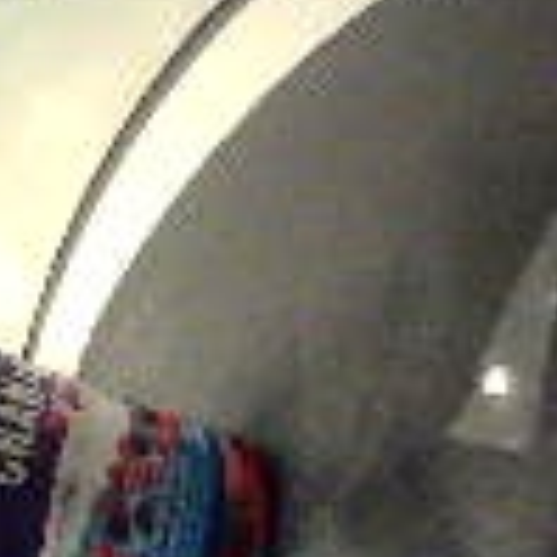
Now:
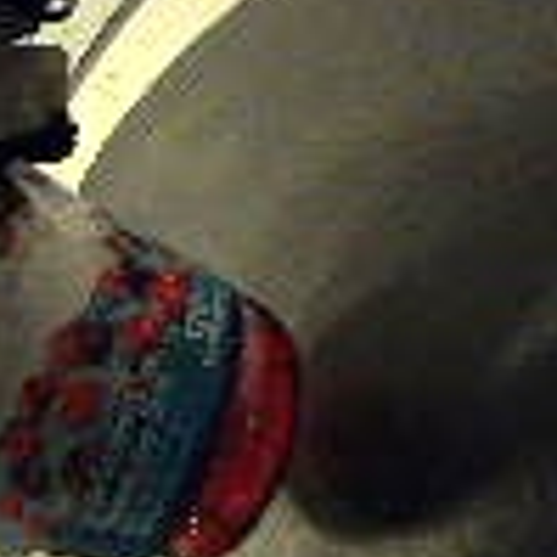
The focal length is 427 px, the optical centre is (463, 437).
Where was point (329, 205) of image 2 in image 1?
[213, 387]
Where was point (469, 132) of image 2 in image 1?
[286, 310]
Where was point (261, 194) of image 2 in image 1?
[179, 382]
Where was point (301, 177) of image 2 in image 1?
[200, 365]
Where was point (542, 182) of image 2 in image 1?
[320, 342]
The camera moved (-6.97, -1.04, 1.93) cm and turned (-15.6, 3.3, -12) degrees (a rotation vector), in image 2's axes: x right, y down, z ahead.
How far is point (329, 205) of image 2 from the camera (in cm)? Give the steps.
In image 1: (213, 387)
Lens distortion: too large to triangulate
Depth ≈ 14.9 cm
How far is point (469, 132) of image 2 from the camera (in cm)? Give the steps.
In image 1: (286, 310)
Lens distortion: too large to triangulate
Depth ≈ 12.6 cm
